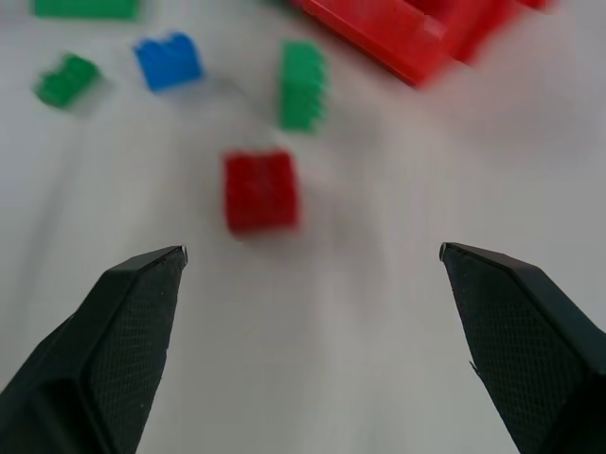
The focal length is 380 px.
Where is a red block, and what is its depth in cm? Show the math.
Location: (261, 190)
Edges: (259, 152), (262, 230)
Span in the image = sqrt((262 - 259)^2 + (230 - 152)^2) = 78 px
True span ≈ 3.8 cm
Distance = focal length * true span / span in the image = 380 * 3.8 / 78 = 18.5 cm
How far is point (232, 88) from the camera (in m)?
0.230
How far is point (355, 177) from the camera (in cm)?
19.9
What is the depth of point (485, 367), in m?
0.081
